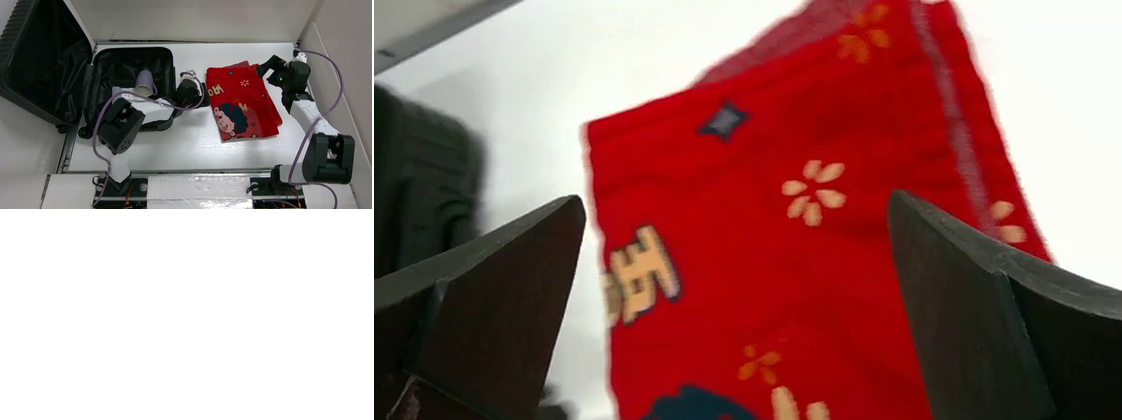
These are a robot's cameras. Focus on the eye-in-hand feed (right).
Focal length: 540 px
From the hand's current position, the luggage at (385, 160) is to the left.
Measured against the claw, the cloth at (805, 256) lies right.
Depth-wise, along the approach, the luggage at (385, 160) lies in front of the fingers by 18.0 cm.
The fingertips would draw level with the cloth at (805, 256) after a forward move of 6.3 cm.
